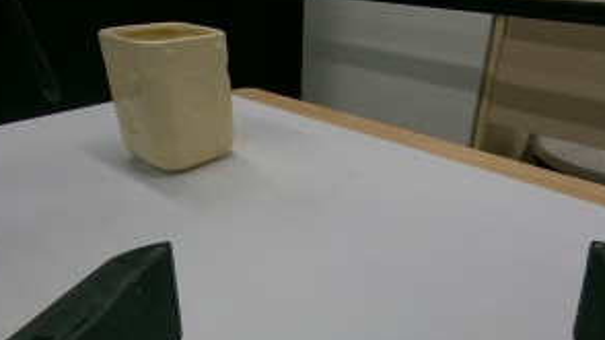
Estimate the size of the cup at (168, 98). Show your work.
Real size ~ 13.8 cm
Endpoints: (161, 23), (176, 171)
Size in the image = sqrt((176 - 161)**2 + (171 - 23)**2) = 149 px
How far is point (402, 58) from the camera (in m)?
1.530
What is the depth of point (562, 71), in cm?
128.2
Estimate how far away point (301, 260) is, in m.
0.290
